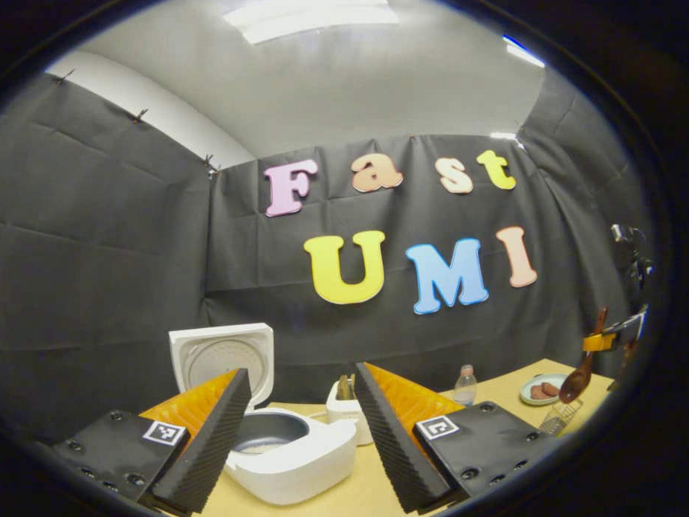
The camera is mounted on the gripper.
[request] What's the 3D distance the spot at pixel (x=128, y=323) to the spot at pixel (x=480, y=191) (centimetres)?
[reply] Around 169.8 centimetres.
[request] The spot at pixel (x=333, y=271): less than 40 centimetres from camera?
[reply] No.
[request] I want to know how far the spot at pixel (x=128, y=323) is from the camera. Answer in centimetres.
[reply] 58.5 centimetres, roughly.
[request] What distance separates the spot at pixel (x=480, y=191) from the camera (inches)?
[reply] That's 39.8 inches.
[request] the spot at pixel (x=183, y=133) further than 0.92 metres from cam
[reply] Yes.
